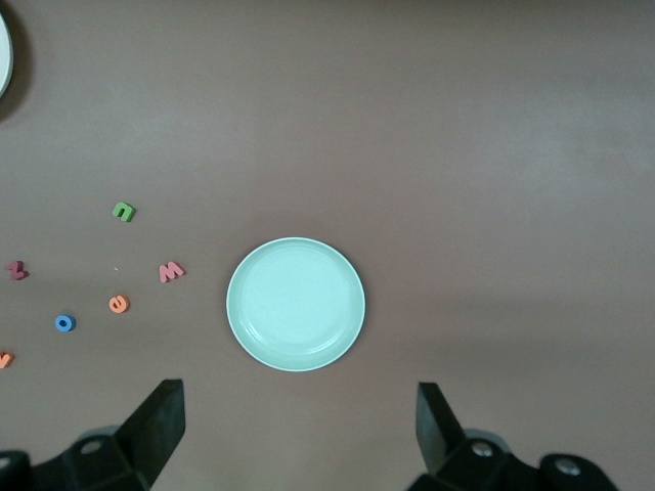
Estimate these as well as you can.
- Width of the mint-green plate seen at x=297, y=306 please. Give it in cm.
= 19.8
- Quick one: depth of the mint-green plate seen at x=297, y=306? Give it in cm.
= 58.6
